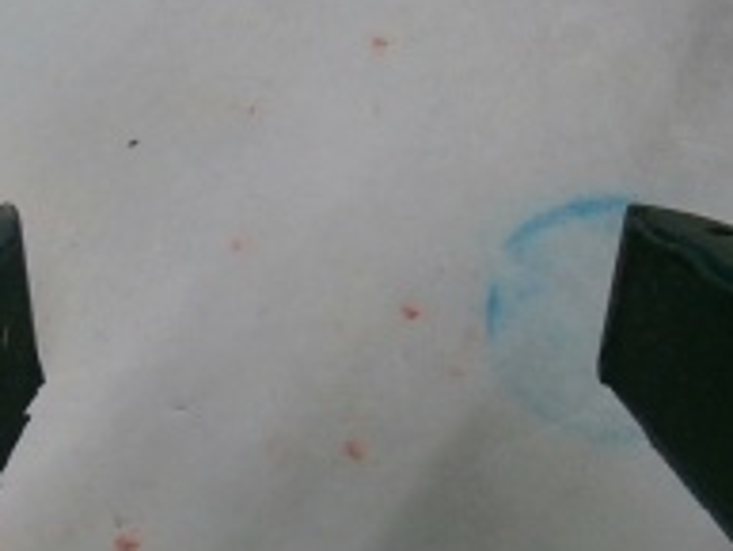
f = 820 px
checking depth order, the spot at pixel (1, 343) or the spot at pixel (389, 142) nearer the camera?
The spot at pixel (1, 343) is closer.

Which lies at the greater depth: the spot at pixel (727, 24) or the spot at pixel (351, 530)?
Looks like the spot at pixel (727, 24).

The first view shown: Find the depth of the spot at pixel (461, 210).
About 16.8cm from the camera.

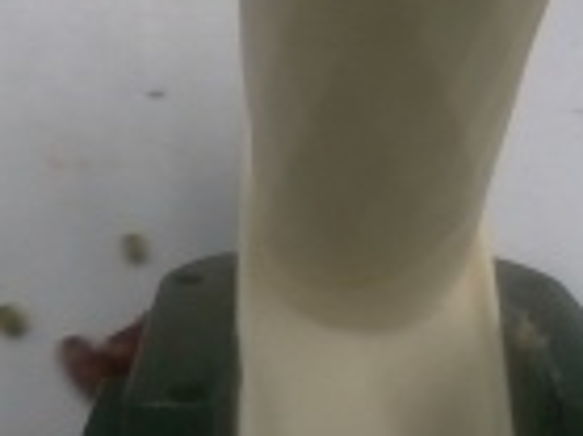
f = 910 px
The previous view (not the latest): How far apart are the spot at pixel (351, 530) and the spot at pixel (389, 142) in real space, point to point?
It comes to 8.3cm.

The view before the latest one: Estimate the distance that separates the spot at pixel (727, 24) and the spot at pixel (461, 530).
Around 11.7cm.

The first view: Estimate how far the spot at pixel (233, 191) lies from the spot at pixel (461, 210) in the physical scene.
I get 5.0cm.

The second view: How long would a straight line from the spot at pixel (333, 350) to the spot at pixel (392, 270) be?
Around 1.1cm.

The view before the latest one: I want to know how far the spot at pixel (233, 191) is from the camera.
18.2cm.

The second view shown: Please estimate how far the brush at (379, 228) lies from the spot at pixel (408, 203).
They're about 0.4cm apart.

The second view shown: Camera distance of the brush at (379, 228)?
Its depth is about 9.1cm.

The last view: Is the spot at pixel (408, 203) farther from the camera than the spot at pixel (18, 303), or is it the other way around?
It would be the spot at pixel (18, 303).

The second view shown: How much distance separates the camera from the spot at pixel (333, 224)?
About 9.2cm from the camera.

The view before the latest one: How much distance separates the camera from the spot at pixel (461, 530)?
13.7cm, roughly.

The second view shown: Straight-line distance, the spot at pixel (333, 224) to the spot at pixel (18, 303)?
Looks like 7.9cm.

